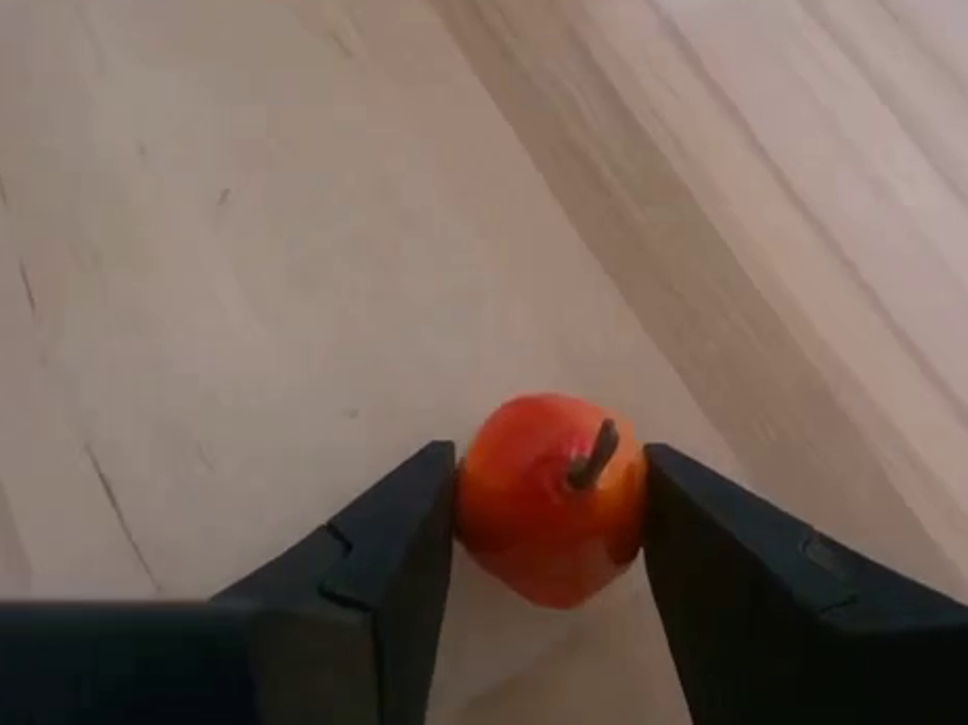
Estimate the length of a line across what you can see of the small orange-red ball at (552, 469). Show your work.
True size ≈ 3.0 cm
Endpoints: (539, 604), (560, 395)
Size in pixels = √((560 - 539)² + (604 - 395)²) = 210 px
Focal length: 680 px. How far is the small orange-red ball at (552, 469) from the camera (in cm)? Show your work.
Depth = focal length · true size / size in pixels = 680 · 3.0 / 210 = 9.7 cm
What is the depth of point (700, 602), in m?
0.08
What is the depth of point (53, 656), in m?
0.03
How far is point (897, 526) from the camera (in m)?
0.13
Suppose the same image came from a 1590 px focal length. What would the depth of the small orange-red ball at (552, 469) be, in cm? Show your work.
Depth = focal length · true size / size in pixels = 1590 · 3.0 / 210 = 22.7 cm
